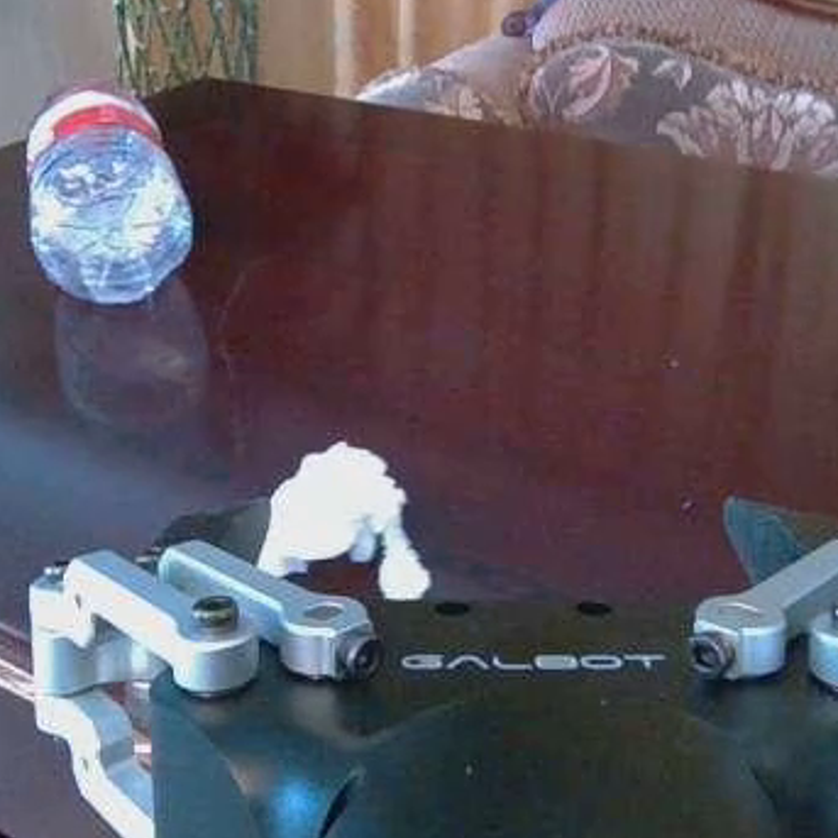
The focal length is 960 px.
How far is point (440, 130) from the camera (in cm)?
61.2
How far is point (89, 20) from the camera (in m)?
2.725
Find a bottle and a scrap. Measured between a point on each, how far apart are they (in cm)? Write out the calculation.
Bottle: at (111, 201), depth ≈ 39.9 cm
Scrap: at (338, 506), depth ≈ 26.0 cm
Difference across the image ≈ 14.8 cm
Depth difference = 39.9 - 26.0 = 13.9 cm
Straight-line distance = sqrt(difference across the image^2 + depth difference^2) = sqrt(14.8^2 + 13.9^2) = 20.3 cm
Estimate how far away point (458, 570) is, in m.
0.274
